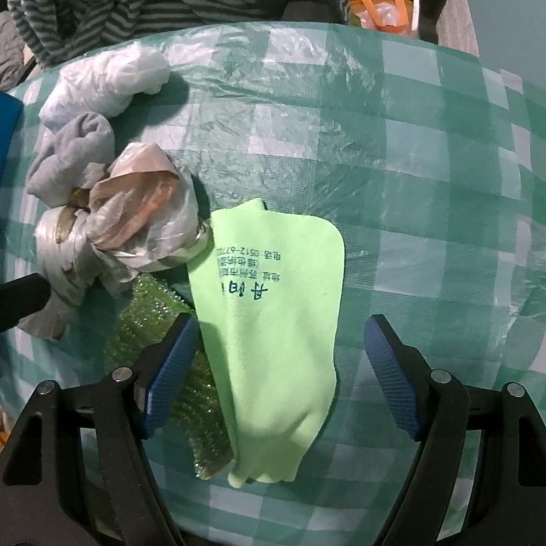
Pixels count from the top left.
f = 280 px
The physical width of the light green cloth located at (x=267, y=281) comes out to 62 mm.
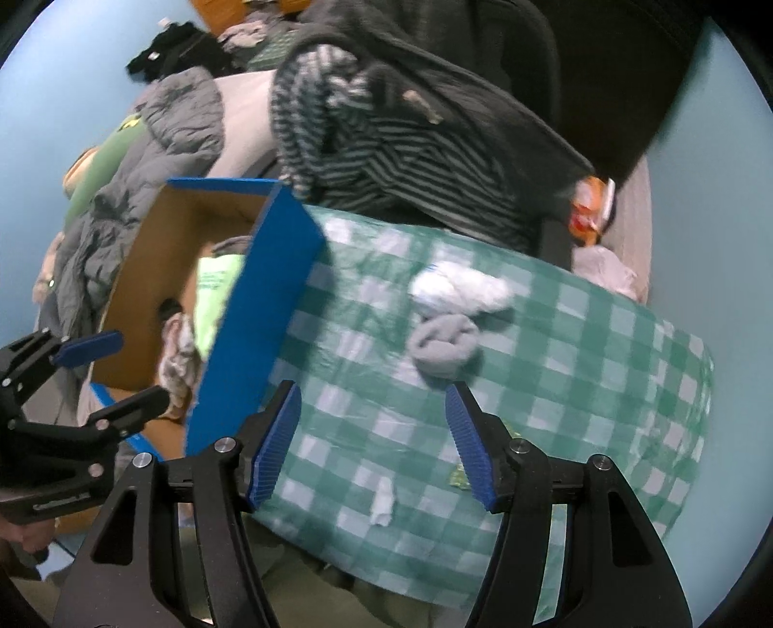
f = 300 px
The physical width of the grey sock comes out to 63 mm.
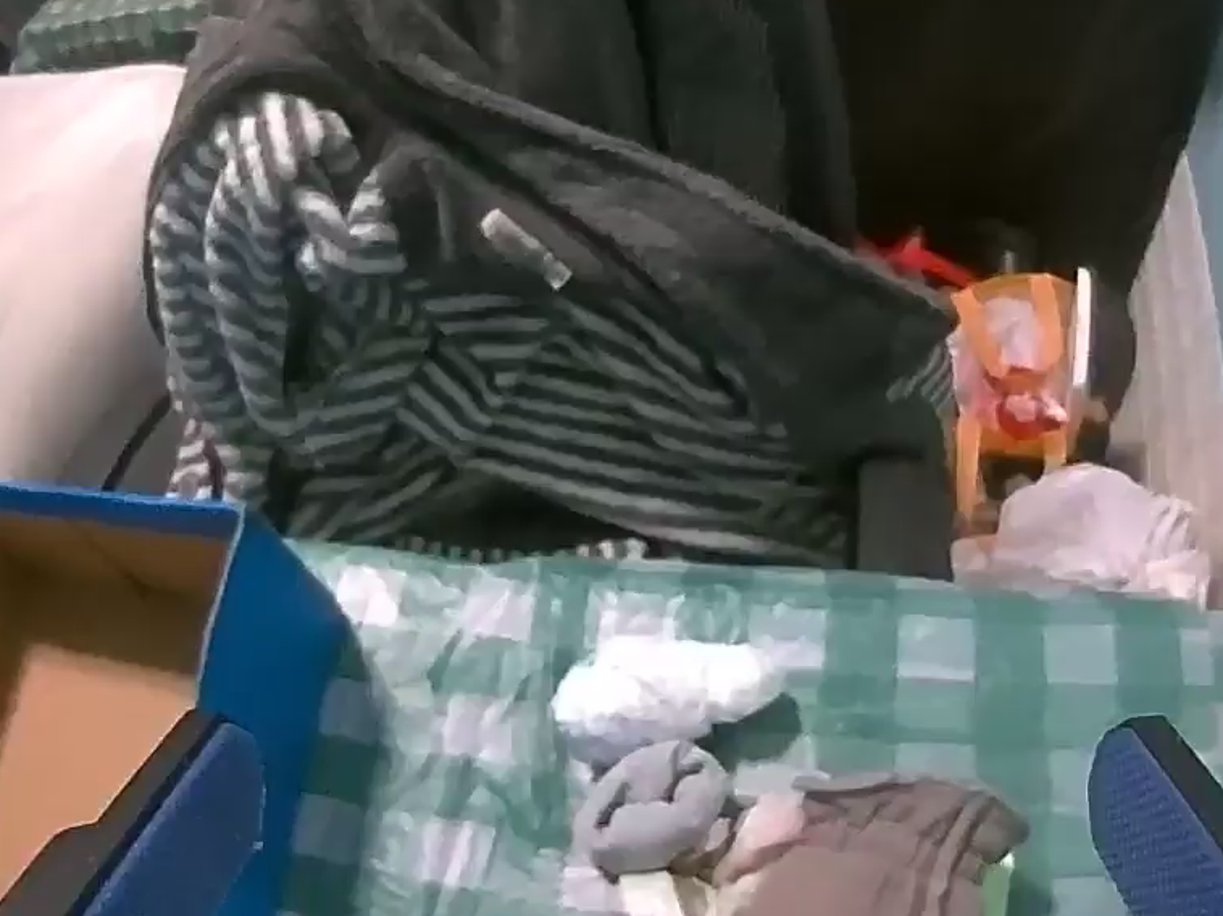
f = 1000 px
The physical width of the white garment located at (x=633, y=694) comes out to 43 mm.
